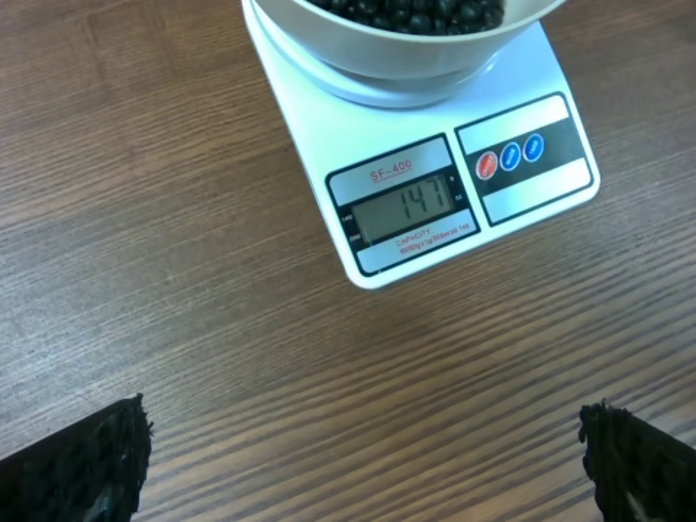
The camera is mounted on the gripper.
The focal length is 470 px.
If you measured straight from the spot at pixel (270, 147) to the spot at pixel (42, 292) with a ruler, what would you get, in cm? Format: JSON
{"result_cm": 13.4}
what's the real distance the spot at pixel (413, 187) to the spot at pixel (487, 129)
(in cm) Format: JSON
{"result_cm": 5.1}
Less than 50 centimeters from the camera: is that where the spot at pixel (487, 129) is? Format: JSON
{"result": true}
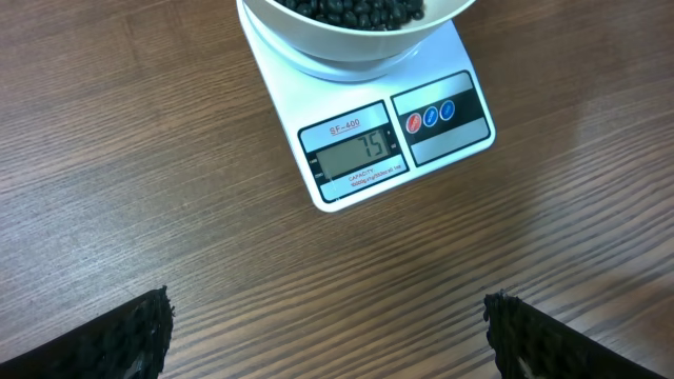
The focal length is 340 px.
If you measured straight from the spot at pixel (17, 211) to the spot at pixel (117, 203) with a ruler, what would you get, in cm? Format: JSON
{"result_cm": 6.2}
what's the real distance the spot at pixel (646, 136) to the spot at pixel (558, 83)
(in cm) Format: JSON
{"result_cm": 9.4}
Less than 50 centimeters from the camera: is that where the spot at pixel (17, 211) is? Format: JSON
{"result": true}
